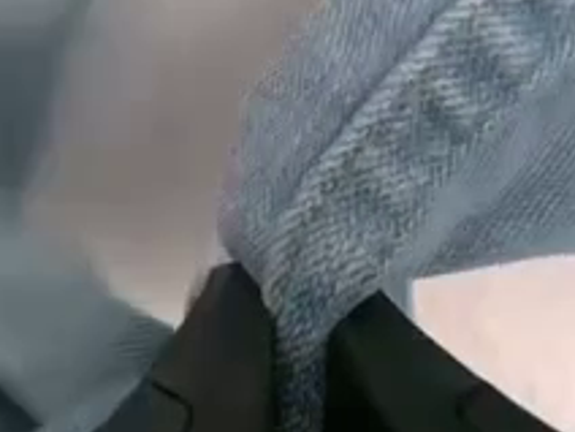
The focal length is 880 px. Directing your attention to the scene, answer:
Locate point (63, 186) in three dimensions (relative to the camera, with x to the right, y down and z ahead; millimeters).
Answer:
(-56, -7, 214)

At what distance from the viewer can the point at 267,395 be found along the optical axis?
7.5 centimetres

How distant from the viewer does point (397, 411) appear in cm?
7.4

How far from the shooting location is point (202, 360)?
0.078m

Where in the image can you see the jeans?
(467, 131)

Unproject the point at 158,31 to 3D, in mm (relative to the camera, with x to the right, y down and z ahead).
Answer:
(-32, -45, 210)

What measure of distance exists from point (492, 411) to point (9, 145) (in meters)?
0.160

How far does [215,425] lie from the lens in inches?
2.65

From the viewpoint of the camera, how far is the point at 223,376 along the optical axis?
0.248 ft

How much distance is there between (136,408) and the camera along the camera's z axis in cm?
6.9

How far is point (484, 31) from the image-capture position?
0.103m

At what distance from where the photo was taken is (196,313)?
89 mm
